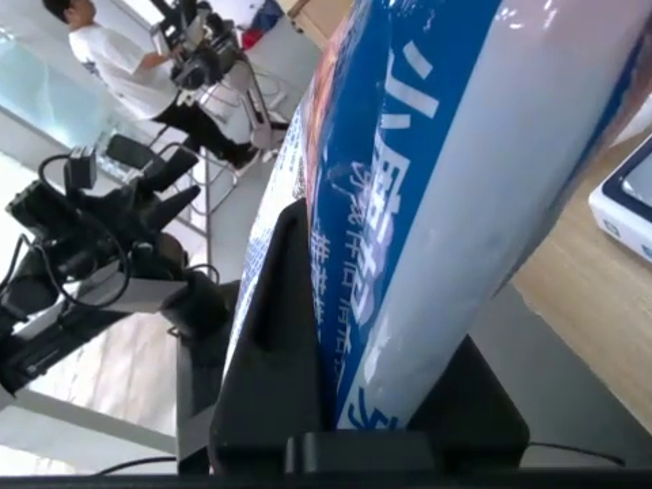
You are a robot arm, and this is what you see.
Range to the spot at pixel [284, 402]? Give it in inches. 2.8
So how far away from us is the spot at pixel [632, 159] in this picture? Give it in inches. 17.2
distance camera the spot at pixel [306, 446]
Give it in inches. 2.5
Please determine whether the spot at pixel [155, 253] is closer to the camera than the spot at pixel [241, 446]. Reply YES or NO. NO.
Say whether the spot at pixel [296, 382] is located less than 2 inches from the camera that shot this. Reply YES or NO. NO.
